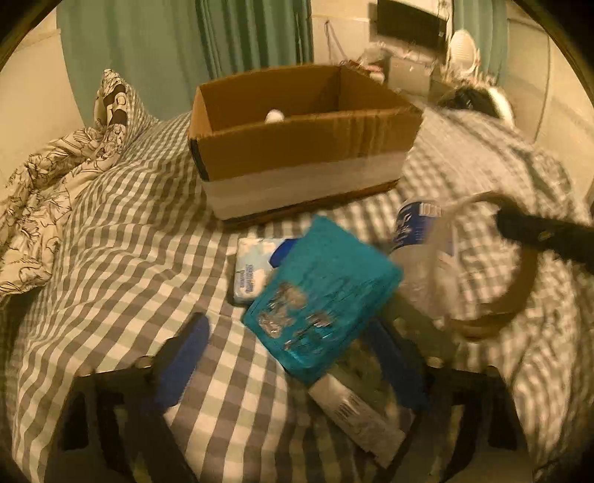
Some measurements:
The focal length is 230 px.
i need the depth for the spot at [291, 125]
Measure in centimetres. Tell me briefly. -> About 14.7cm from the camera.
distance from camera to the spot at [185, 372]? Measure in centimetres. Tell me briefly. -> I'd say 8.0cm.
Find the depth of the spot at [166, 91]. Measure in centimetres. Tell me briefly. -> That's 88.1cm.
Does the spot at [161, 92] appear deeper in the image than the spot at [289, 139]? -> yep
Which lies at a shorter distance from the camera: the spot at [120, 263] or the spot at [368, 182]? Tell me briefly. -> The spot at [120, 263] is nearer.
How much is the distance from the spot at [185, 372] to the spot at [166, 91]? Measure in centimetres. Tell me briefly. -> 138.4cm or so.
